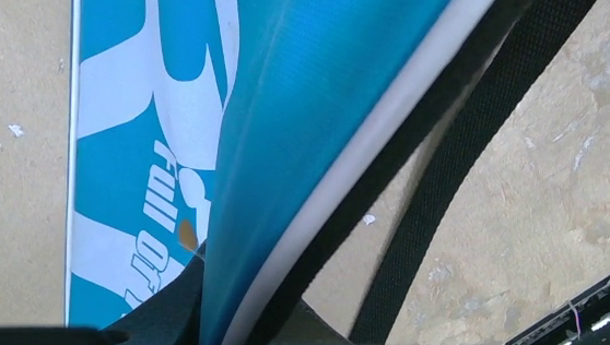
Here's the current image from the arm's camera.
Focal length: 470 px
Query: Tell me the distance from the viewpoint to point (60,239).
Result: ~8.4 inches
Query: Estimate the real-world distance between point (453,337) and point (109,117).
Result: ~7.7 inches
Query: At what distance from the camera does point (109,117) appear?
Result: ~7.9 inches
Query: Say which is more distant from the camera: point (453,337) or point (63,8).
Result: point (453,337)
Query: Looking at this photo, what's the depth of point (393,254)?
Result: ~8.9 inches
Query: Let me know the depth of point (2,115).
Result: ~7.7 inches
